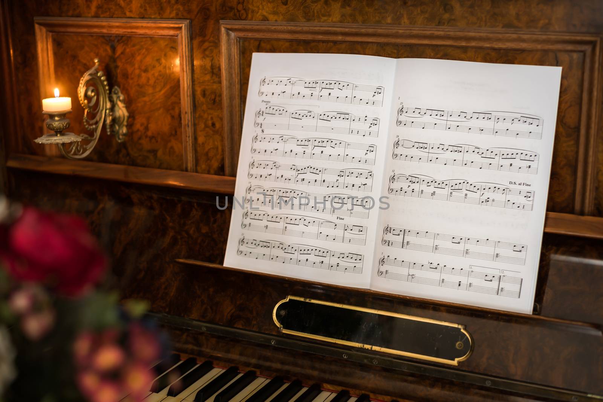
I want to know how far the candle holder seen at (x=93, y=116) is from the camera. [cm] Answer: 116.5 cm
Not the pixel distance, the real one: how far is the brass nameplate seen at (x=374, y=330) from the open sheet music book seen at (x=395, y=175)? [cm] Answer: 19.6 cm
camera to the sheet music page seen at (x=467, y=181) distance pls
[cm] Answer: 96.7 cm
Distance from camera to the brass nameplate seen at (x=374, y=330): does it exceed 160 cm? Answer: no
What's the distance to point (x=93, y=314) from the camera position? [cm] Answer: 61.3 cm
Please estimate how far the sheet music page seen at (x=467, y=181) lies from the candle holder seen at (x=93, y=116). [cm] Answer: 54.2 cm
